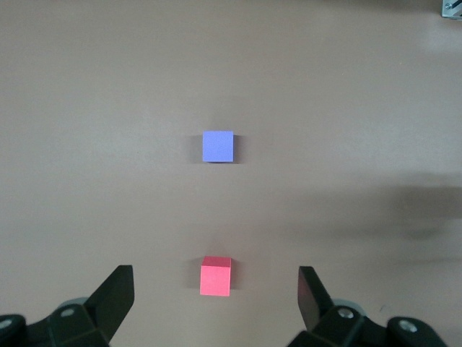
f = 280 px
<question>Toward the pinkish-red cube near (215, 267) in the image: is the purple-blue cube near (217, 142) moved up or down?</question>
<answer>down</answer>
<question>Which direction, right or left, takes the gripper closer to the pinkish-red cube near (215, 267)?</question>
<answer>left</answer>
